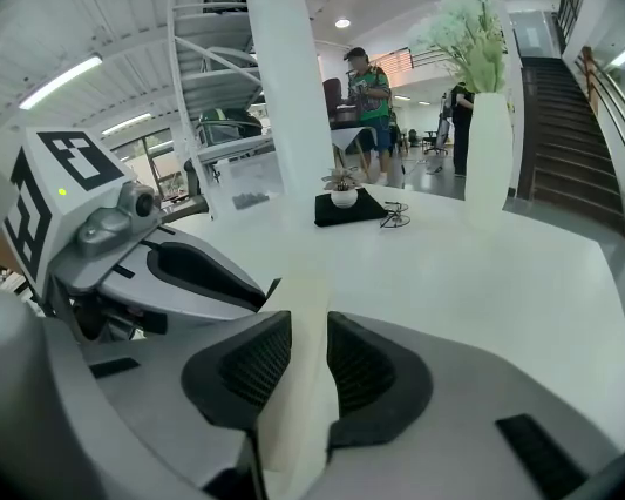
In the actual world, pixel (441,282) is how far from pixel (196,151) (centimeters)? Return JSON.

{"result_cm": 106.4}

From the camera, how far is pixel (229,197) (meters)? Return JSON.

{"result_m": 1.056}

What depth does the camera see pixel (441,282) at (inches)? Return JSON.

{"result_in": 6.9}

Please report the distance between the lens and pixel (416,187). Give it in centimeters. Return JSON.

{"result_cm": 198.6}

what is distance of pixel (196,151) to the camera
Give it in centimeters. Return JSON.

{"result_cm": 72.7}

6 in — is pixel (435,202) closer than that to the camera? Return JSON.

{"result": false}

